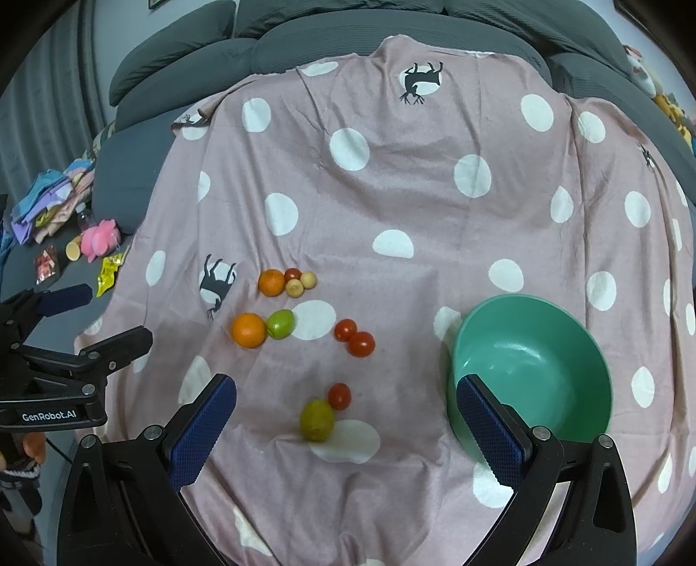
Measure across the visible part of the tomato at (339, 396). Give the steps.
True size ≈ 2.9 cm
Edges: (339, 382), (339, 410)
Apparent size = 410 - 382 = 28 px
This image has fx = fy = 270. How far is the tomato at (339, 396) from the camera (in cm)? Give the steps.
Distance = focal length × true size / apparent size = 270 × 2.9 / 28 = 28.0 cm
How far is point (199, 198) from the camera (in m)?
0.398
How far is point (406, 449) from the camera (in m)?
0.209
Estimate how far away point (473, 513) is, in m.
0.175
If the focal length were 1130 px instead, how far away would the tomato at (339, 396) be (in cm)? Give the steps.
Distance = focal length × true size / apparent size = 1130 × 2.9 / 28 = 117.0 cm
